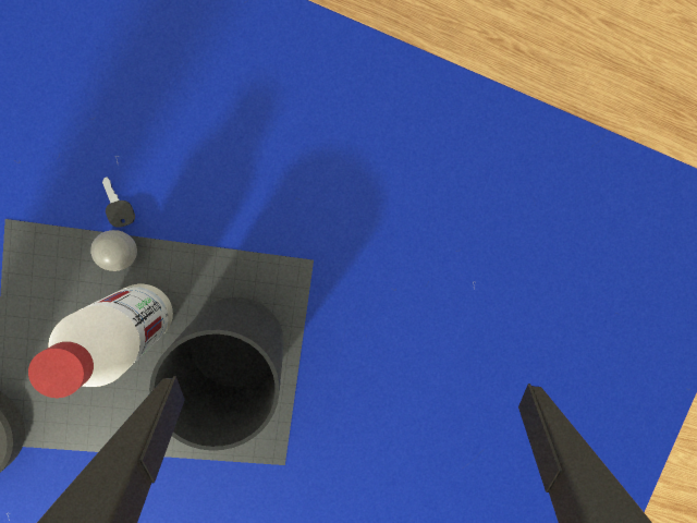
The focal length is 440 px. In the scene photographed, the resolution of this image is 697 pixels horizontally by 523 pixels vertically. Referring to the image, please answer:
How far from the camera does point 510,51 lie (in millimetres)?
1102

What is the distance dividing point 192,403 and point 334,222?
195mm

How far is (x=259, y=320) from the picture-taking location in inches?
14.05

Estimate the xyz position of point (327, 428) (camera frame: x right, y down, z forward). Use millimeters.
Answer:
(-21, 164, 433)

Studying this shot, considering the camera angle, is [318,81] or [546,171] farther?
[546,171]

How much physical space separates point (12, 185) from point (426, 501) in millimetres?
487

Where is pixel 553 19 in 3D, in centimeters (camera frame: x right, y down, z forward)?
(51.4, -60.7, 110.5)

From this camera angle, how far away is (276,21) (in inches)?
14.96

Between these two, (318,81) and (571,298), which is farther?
(571,298)

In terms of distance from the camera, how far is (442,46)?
1082 mm

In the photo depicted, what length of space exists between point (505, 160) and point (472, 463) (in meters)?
0.307

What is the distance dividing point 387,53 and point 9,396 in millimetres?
455

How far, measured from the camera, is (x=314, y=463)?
43.6 centimetres

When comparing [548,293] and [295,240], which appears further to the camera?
[548,293]

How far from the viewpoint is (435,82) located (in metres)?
0.402

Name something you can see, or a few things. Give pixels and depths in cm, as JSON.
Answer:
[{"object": "bottle", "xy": [100, 341], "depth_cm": 28.1}, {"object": "key", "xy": [118, 207], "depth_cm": 38.1}, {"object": "ball", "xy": [113, 251], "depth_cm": 35.6}, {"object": "mug", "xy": [224, 374], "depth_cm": 40.9}]

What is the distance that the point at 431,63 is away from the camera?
400 mm

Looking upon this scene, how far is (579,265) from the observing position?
17.38 inches
